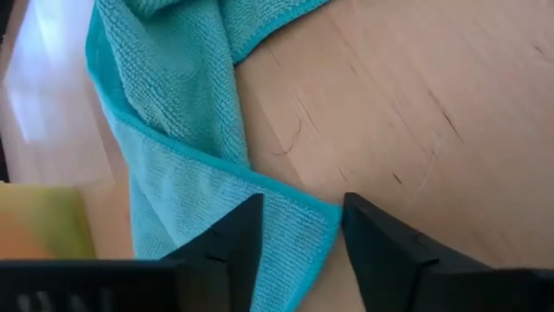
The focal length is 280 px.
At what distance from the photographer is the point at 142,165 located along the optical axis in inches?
4.96

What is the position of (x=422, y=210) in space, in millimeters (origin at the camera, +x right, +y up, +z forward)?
(43, -15, 84)

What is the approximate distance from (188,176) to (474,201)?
0.327 feet

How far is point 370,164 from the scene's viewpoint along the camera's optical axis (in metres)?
0.09

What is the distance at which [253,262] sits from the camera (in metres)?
0.08

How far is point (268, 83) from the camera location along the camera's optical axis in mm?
109

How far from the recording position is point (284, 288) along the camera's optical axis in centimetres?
10.2

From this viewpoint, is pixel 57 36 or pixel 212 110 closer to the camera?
pixel 212 110

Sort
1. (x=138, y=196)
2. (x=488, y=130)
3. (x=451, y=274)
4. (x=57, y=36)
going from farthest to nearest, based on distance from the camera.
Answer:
(x=57, y=36), (x=138, y=196), (x=488, y=130), (x=451, y=274)

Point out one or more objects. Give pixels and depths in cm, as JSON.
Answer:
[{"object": "towel", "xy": [302, 220], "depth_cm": 9.8}]

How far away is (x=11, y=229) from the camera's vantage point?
193 mm

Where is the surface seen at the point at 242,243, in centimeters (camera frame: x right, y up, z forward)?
(-0.9, -2.1, 6.8)

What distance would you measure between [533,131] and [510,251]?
0.03 metres

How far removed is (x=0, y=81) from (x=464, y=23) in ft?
1.29

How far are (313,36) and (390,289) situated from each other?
0.274ft

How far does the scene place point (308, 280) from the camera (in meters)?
0.10

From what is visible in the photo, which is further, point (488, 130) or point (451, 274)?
point (488, 130)

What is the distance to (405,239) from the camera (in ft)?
0.22
